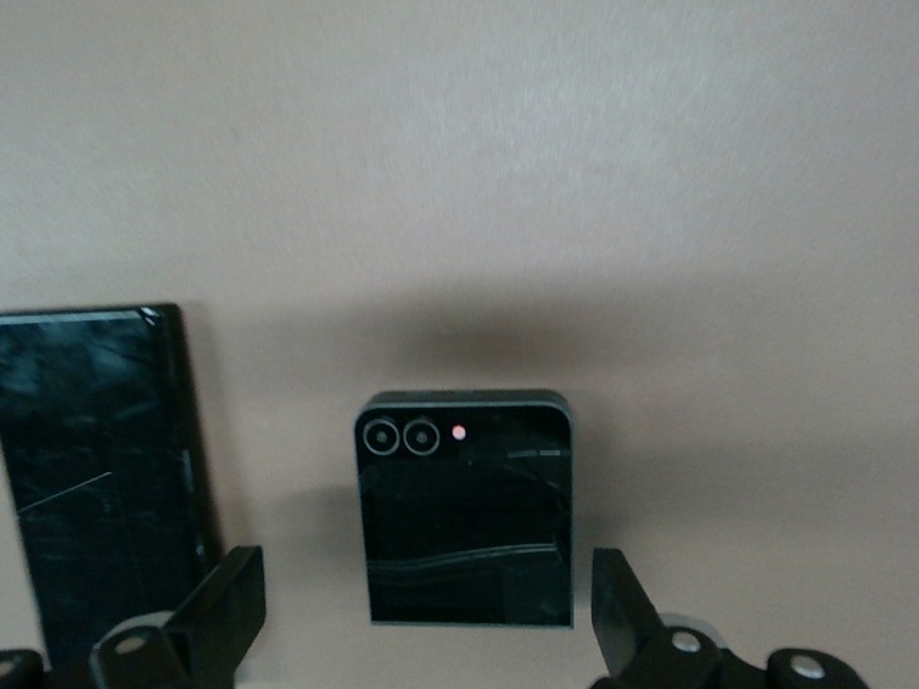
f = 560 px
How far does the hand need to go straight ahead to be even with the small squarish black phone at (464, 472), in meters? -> approximately 0.018 m
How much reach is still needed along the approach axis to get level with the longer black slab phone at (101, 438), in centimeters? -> approximately 3.2 cm
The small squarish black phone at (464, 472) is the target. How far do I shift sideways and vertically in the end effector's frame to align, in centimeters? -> 1.0 cm to the right and 2.1 cm up
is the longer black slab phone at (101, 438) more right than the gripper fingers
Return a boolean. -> false
